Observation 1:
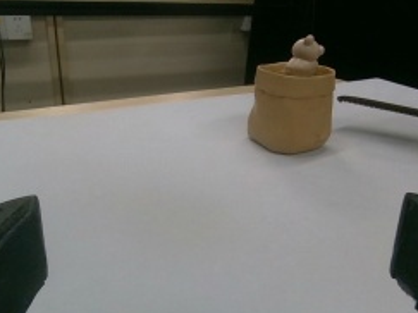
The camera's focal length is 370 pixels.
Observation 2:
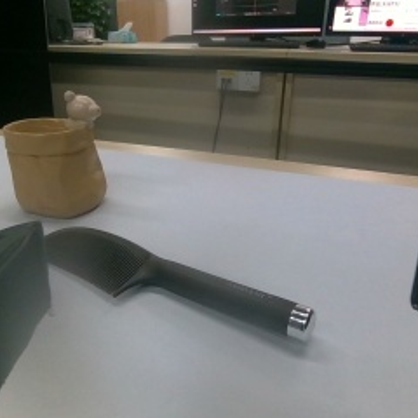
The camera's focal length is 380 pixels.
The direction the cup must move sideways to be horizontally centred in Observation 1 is left.
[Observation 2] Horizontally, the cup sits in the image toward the left.
